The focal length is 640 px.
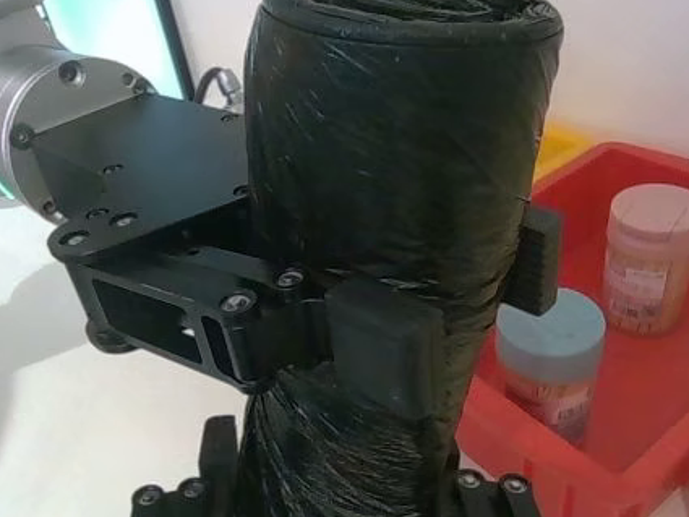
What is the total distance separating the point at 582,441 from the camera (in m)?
0.345

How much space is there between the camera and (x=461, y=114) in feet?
0.271

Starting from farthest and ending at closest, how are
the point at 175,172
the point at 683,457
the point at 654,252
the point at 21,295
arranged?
1. the point at 21,295
2. the point at 654,252
3. the point at 683,457
4. the point at 175,172

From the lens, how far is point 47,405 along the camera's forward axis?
438mm

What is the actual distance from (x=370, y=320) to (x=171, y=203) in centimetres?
5.0

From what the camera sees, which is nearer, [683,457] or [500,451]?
[683,457]

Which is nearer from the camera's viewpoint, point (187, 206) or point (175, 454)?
point (187, 206)

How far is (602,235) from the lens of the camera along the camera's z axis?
48.0 cm

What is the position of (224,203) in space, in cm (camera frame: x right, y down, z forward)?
(-2.4, -1.1, 12.5)

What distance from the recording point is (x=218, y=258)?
0.376 feet

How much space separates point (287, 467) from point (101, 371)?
36.1 cm

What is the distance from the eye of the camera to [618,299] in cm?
39.7

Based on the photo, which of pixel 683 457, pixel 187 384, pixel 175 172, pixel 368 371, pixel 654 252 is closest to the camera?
pixel 368 371

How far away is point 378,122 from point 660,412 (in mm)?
339

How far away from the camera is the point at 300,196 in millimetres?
98

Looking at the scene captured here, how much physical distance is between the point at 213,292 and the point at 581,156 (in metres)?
0.404

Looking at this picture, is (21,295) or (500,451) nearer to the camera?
(500,451)

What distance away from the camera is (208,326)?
104 millimetres

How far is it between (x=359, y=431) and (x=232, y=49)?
32.68 inches

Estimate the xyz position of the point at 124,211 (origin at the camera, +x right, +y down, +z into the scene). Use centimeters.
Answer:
(-4.5, -1.0, 12.8)

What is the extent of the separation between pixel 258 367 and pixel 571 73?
449mm

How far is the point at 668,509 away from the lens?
309mm

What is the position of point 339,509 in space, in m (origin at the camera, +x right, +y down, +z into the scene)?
(-0.001, 0.057, 0.141)
